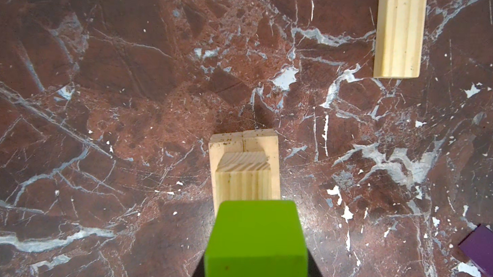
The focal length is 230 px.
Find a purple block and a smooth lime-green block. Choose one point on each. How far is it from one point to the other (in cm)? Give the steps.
Purple block: pixel (491, 252), depth ~ 19.9 cm
Smooth lime-green block: pixel (255, 254), depth ~ 6.5 cm
Gap in the image plane ~ 21.3 cm
Depth gap = 19.9 - 6.5 = 13.4 cm
Total distance = sqrt(gap in the image plane**2 + depth gap**2) = sqrt(21.3**2 + 13.4**2) = 25.2 cm
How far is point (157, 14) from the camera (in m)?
0.173
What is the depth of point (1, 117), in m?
0.180
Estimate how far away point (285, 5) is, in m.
0.175
